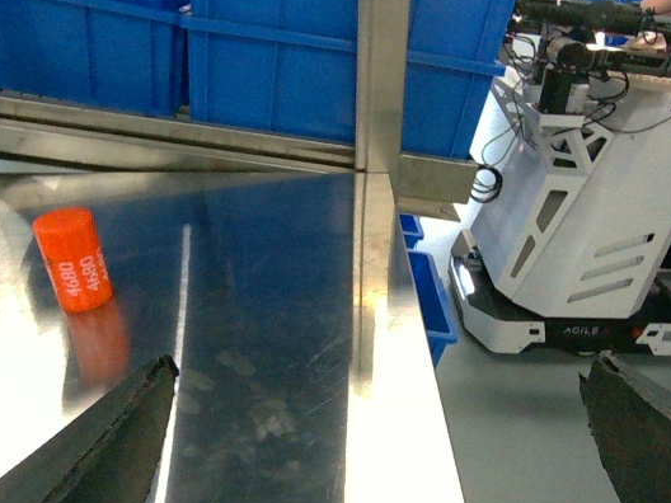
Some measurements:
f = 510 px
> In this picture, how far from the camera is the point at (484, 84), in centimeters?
Roughly 77cm from the viewpoint.
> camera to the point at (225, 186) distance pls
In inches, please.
Somewhere near 28in.
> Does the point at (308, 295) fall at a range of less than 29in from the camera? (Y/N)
Y
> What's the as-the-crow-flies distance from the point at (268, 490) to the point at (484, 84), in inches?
Looks like 26in.
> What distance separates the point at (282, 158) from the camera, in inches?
It's roughly 31in from the lens.
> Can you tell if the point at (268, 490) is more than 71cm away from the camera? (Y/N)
N
